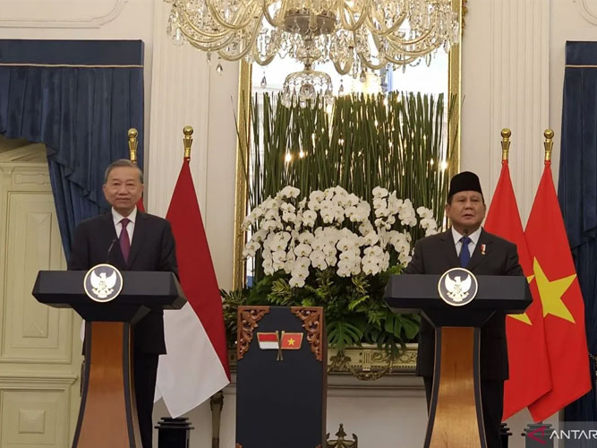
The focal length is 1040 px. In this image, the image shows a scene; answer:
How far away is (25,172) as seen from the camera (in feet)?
21.0

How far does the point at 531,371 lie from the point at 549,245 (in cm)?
69

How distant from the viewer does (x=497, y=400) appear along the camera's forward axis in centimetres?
397

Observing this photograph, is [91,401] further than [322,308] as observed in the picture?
No

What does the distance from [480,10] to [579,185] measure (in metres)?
1.22

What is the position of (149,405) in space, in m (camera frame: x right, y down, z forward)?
(-0.57, 0.70, 4.00)

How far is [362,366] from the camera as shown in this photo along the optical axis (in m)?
5.49

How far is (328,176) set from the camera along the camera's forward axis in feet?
19.3

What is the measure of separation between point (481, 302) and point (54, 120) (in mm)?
3425

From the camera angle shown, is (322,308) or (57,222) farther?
(57,222)

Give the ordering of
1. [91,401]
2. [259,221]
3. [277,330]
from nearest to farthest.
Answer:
[91,401]
[277,330]
[259,221]

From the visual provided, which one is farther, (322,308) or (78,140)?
(78,140)

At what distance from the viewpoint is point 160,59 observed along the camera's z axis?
622cm

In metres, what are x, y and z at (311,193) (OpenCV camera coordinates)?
(0.07, -0.16, 5.49)

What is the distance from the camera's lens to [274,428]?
15.9 feet

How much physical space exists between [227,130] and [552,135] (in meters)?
1.89

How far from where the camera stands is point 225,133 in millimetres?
6204

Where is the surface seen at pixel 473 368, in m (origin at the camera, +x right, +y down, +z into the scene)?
(0.61, 0.51, 3.62)

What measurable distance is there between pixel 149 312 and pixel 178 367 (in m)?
1.73

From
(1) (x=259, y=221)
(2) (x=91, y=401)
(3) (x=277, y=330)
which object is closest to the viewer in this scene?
(2) (x=91, y=401)

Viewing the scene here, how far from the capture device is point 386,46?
4.59 metres

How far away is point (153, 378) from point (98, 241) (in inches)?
22.7

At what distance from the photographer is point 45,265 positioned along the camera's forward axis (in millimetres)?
6312
